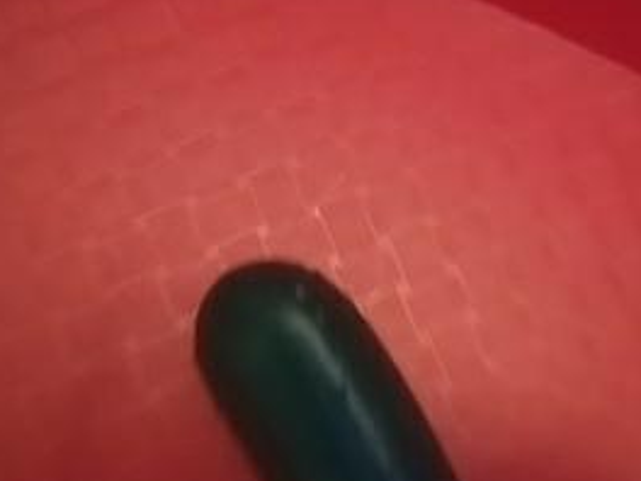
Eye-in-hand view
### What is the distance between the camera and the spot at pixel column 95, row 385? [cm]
About 12.0 cm

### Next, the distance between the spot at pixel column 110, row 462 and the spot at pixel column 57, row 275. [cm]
About 2.9 cm

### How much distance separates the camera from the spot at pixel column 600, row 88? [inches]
About 5.0 in

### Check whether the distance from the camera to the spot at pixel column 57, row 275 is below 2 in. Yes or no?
No

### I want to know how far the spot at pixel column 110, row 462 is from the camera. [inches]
About 4.7 in

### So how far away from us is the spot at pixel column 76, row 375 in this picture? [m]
About 0.121 m

